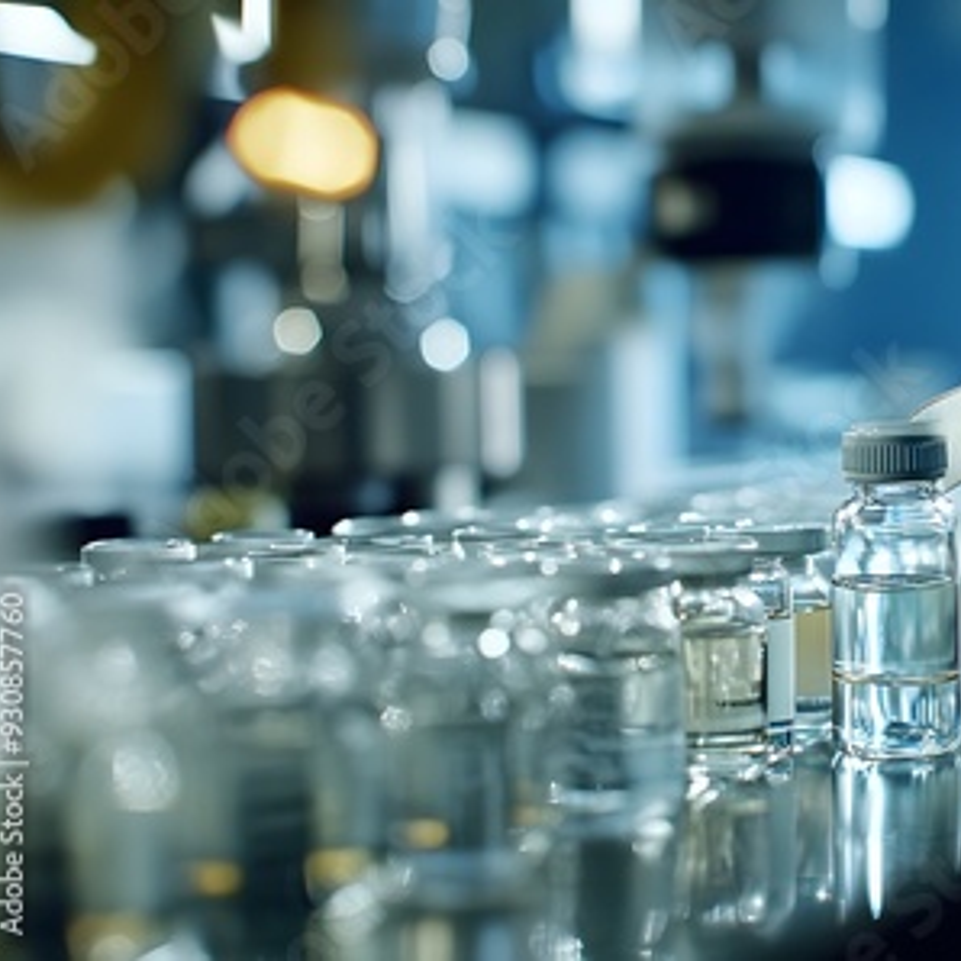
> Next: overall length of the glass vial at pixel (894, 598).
Approximately 5.5 centimetres.
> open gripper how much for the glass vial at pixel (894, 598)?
Approximately 2.1 centimetres.
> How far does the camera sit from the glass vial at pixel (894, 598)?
Approximately 44.1 centimetres.
